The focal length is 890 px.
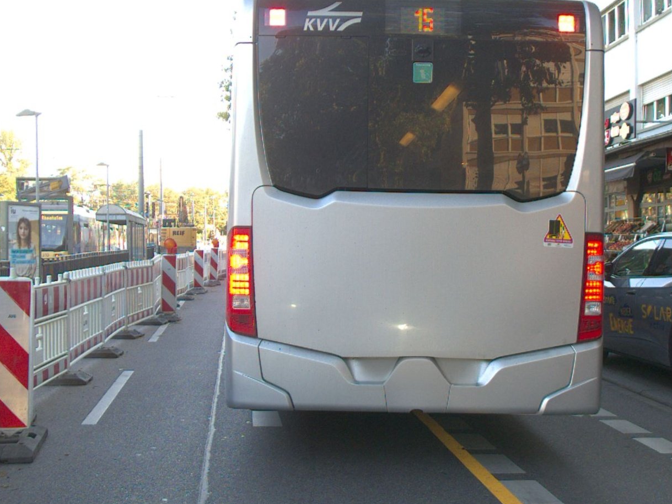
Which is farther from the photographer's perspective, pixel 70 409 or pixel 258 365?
pixel 70 409

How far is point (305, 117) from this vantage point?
568 cm

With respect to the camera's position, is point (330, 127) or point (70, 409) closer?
point (330, 127)

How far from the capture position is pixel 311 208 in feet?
18.7

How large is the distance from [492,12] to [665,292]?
468cm

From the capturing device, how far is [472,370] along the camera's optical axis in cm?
578

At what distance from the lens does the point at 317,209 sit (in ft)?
18.6

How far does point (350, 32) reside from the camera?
5684mm

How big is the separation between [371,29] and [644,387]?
5497mm

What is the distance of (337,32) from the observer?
18.7 ft

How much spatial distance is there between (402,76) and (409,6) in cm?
44

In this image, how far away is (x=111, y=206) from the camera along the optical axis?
45180 millimetres

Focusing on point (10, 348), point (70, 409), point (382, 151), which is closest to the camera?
point (382, 151)

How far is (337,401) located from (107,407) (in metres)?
3.08

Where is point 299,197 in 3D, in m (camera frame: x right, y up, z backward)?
(-0.25, 0.36, -6.10)

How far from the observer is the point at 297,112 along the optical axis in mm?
5734

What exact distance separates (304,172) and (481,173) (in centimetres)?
113

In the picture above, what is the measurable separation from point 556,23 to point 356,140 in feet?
4.90

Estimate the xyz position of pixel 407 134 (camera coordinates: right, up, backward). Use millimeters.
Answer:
(461, 720, -5722)

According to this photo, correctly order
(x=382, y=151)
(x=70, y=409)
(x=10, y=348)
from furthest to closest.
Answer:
1. (x=70, y=409)
2. (x=10, y=348)
3. (x=382, y=151)

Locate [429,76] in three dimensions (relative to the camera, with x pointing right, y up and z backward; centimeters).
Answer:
(60, 108, -570)

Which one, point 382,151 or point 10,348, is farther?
point 10,348

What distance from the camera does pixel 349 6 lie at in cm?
573
